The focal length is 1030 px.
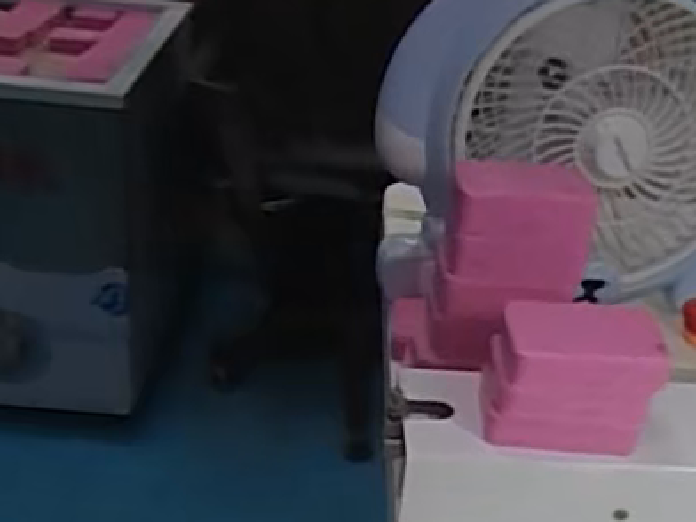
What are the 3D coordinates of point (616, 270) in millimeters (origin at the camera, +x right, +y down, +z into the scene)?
(171, 6, 645)

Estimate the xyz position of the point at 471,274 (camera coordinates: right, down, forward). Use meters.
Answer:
(0.064, 0.007, 0.525)

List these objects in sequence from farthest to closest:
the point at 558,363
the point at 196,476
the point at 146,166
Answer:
the point at 196,476, the point at 146,166, the point at 558,363

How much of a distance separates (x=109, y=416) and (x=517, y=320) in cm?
129.4

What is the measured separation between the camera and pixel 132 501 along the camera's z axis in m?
1.644

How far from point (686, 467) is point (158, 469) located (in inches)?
50.31

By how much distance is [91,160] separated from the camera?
1.446 meters

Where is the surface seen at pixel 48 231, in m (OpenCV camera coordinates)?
(-0.428, -0.042, 1.498)

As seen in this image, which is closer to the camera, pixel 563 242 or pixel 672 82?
pixel 563 242

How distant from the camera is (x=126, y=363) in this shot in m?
1.605

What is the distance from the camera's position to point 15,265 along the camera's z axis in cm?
153.1

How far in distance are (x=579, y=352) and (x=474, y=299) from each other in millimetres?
86

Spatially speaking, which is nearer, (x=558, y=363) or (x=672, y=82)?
(x=558, y=363)

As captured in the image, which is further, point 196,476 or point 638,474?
point 196,476

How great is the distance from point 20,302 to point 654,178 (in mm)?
1174

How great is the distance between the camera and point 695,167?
2.058 feet

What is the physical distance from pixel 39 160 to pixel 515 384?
113.7cm

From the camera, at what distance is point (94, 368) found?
1620 millimetres

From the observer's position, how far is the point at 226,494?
161.5 cm

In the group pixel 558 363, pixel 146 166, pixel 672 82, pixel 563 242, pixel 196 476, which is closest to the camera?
pixel 558 363

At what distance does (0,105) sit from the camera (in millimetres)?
1424

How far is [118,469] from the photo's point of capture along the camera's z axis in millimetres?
1647

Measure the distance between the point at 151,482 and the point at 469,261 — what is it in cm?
123.6
